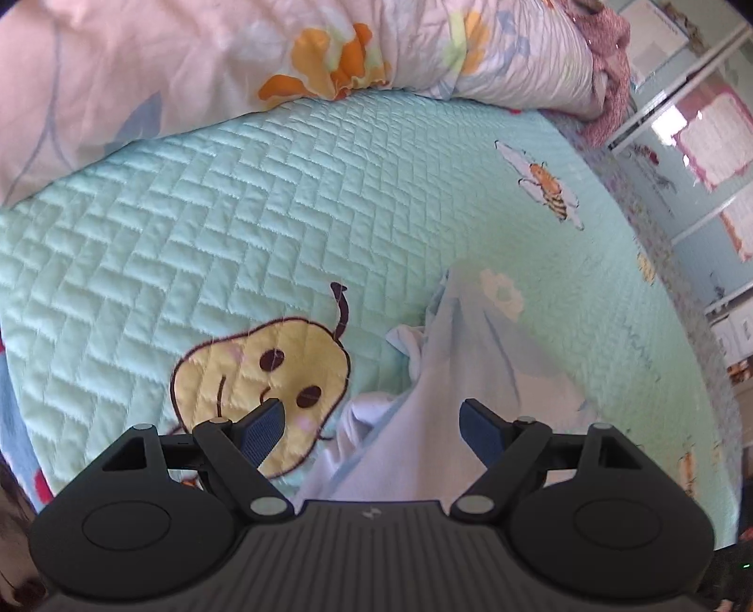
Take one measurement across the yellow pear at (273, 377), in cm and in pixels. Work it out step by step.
Actual size ≈ 6.9 cm
Opposite edges: (251, 330), (309, 453)
Size in pixels = √((309 − 251)² + (453 − 330)²) = 136 px
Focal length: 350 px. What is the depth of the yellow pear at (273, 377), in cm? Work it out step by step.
Distance = focal length × actual size ÷ size in pixels = 350 × 6.9 ÷ 136 = 17.8 cm
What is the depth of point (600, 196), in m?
0.62
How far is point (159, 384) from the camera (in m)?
0.14
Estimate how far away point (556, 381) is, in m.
0.25
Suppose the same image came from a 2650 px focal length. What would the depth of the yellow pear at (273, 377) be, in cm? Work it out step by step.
Distance = focal length × actual size ÷ size in pixels = 2650 × 6.9 ÷ 136 = 134.4 cm
